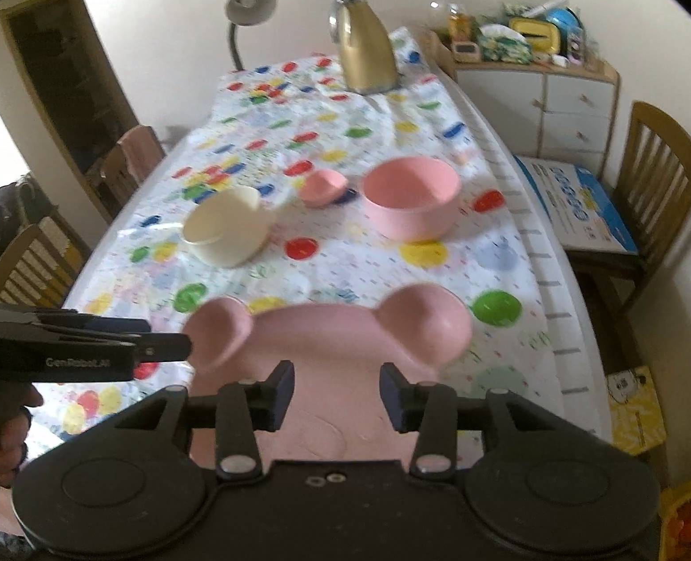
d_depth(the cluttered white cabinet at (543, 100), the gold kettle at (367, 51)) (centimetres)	12.7
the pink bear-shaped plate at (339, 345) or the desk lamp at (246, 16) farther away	desk lamp
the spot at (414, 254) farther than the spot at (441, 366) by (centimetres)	12.9
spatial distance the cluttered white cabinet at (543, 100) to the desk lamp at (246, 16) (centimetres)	89.7
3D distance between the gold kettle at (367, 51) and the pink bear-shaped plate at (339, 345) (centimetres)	70.7
